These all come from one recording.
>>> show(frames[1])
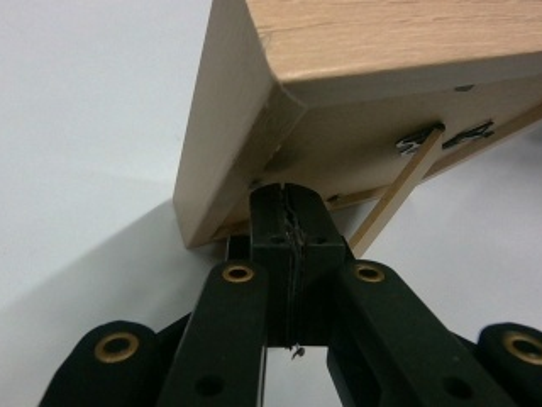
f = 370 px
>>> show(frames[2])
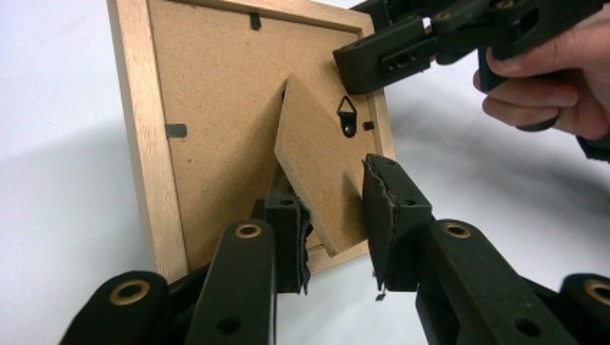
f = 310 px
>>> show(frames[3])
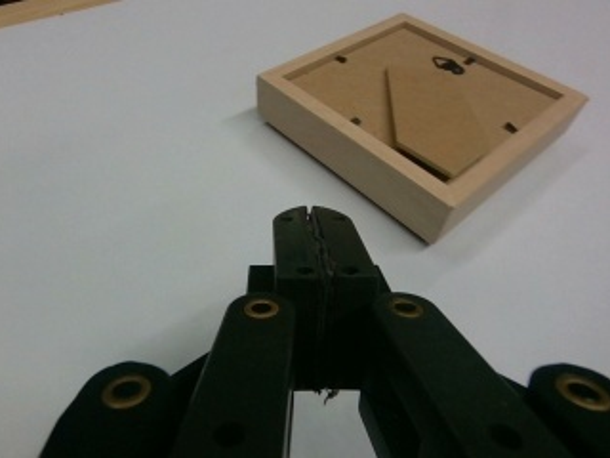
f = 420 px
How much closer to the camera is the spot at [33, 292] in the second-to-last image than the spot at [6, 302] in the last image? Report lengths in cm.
2.8
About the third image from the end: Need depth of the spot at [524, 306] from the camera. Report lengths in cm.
16.8
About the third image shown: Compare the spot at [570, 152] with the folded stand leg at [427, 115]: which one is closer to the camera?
folded stand leg at [427, 115]
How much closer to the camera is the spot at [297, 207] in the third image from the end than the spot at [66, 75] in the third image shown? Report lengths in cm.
16.3
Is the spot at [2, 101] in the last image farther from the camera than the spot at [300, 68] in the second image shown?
Yes.
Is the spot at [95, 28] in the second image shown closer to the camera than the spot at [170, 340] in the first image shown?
No.
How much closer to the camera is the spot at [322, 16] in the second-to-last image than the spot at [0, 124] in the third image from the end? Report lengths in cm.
2.9
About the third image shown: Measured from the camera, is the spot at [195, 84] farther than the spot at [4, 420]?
Yes.
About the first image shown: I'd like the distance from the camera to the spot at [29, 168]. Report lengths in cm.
16.8
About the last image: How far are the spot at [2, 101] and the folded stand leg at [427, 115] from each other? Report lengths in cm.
24.4
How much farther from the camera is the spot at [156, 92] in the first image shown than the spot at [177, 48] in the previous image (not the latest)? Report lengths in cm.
11.8
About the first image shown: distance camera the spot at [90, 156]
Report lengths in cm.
17.8
